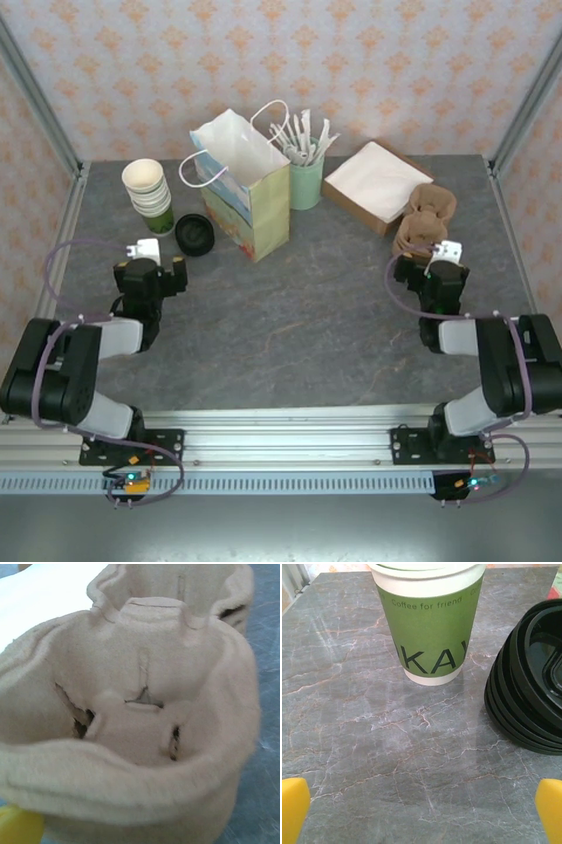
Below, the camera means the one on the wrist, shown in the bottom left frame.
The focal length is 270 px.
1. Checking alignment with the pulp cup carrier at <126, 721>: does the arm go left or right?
left
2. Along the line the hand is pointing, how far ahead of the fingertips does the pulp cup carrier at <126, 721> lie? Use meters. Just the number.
0.058
